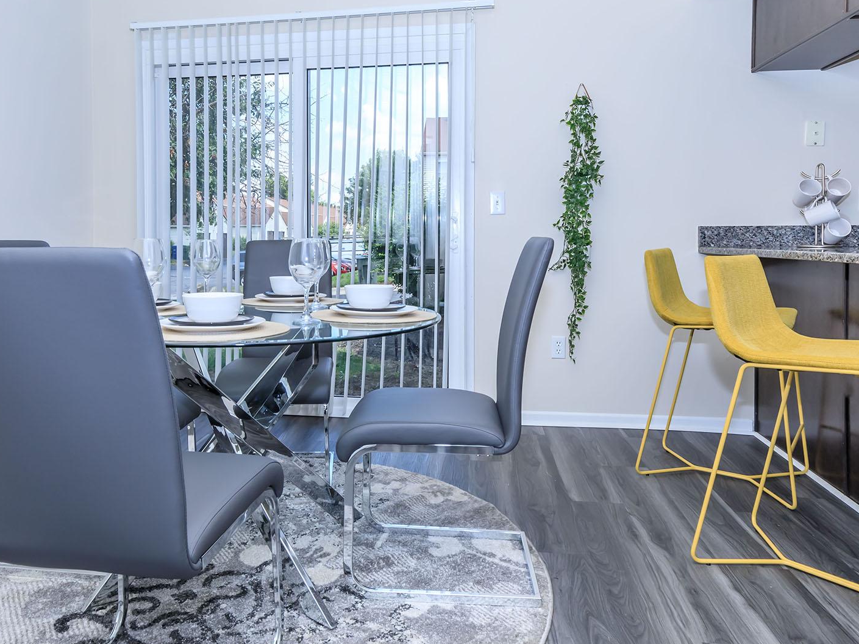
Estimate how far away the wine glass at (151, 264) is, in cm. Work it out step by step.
Edges: (145, 238), (157, 299)
Physical size ≈ 19.9 cm
Size in pixels = √((157 - 145)² + (299 - 238)²) = 62 px
Focal length ≈ 700 px
Depth = focal length · physical size / size in pixels = 700 · 19.9 / 62 = 224.7 cm
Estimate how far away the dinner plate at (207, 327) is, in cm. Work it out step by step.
Edges: (162, 323), (262, 322)
Physical size ≈ 26.3 cm
Size in pixels = √((262 - 162)² + (323 - 322)²) = 100 px
Depth = focal length · physical size / size in pixels = 700 · 26.3 / 100 = 184.1 cm
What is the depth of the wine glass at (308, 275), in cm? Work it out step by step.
Edges: (309, 237), (309, 326)
Physical size ≈ 26.9 cm
Size in pixels = 326 - 237 = 89 px
Depth = focal length · physical size / size in pixels = 700 · 26.9 / 89 = 211.6 cm
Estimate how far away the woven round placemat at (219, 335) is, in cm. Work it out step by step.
Edges: (162, 335), (286, 331)
Physical size ≈ 29.8 cm
Size in pixels = √((286 - 162)² + (335 - 331)²) = 124 px
Depth = focal length · physical size / size in pixels = 700 · 29.8 / 124 = 168.2 cm
